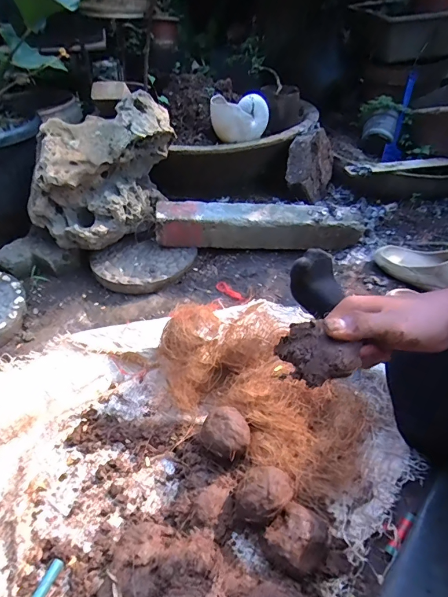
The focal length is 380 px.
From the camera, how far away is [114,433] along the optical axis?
610mm

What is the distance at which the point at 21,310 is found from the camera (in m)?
0.804

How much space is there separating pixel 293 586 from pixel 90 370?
45.8 centimetres

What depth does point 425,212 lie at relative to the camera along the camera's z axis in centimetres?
106.7

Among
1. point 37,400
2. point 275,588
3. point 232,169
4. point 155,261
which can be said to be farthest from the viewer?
point 232,169

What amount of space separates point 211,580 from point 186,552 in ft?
0.135

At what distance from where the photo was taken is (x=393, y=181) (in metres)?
1.061

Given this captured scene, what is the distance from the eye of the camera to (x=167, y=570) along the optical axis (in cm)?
44.0

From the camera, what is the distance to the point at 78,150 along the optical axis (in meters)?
0.802

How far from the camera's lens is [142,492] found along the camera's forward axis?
54.5 cm

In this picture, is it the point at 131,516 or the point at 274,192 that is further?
the point at 274,192

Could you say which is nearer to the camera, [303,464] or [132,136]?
[303,464]

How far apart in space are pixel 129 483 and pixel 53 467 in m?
0.120

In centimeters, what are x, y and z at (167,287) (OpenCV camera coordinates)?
(-12.8, -2.4, 87.4)

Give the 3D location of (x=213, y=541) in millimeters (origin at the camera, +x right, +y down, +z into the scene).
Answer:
(-13, 302, 476)

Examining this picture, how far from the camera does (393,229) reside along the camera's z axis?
3.380ft

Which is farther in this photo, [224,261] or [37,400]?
[224,261]

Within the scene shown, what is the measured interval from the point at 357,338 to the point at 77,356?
57.2cm

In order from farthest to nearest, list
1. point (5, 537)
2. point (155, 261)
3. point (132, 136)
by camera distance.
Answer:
1. point (155, 261)
2. point (132, 136)
3. point (5, 537)

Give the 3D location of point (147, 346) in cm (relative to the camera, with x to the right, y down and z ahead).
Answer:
(-14.1, 8.8, 71.1)

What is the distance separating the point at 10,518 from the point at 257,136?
0.960m

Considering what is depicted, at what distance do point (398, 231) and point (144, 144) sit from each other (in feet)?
2.238

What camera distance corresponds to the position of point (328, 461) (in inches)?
20.46
